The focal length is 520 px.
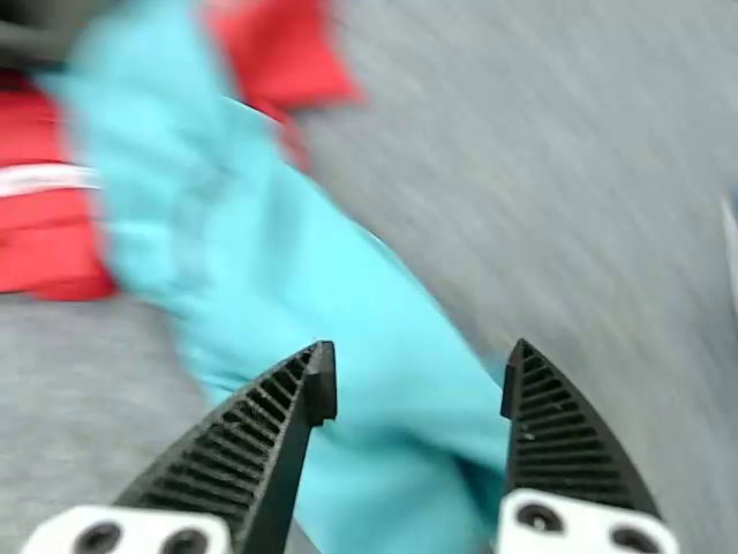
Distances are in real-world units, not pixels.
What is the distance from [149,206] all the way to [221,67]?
3.29 inches

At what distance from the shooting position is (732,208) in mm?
336

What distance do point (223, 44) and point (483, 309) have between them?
0.653ft

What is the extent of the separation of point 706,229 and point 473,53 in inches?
7.30

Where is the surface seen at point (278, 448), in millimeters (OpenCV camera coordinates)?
(-14, 32, 95)

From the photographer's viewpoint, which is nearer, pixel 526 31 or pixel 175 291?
pixel 175 291

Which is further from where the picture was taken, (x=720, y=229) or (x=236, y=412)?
(x=720, y=229)

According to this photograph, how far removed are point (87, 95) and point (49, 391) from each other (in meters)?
0.14

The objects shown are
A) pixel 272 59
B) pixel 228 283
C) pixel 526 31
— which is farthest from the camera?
pixel 526 31

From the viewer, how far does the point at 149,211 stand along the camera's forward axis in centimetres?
24.6

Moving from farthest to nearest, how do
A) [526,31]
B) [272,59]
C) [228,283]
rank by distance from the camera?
[526,31] > [272,59] > [228,283]

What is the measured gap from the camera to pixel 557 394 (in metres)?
0.10

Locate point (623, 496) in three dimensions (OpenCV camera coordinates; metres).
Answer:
(0.040, 0.034, 0.079)

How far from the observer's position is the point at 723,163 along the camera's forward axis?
35.0 cm

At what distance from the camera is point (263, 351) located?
0.23 m

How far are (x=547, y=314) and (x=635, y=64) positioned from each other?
0.669 feet

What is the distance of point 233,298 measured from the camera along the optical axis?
23.6 centimetres

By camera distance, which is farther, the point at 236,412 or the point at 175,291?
the point at 175,291

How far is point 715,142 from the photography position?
356 millimetres

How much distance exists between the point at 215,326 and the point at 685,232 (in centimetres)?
28.7

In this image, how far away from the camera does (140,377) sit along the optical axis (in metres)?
0.26

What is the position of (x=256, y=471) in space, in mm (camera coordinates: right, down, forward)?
(-17, 34, 90)

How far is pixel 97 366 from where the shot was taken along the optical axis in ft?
0.84
